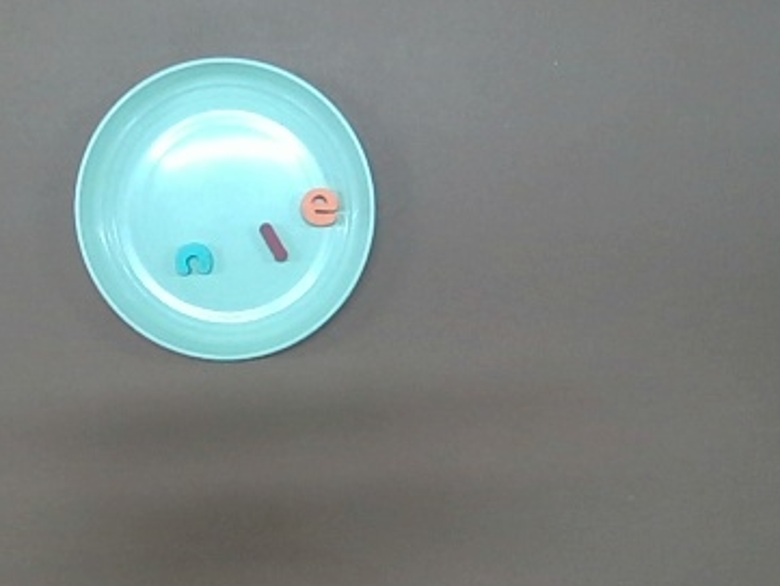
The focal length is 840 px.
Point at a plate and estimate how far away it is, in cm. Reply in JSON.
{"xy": [208, 247], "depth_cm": 57.3}
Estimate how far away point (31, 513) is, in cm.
60.7
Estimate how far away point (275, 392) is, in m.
0.594
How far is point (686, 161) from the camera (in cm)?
57.0
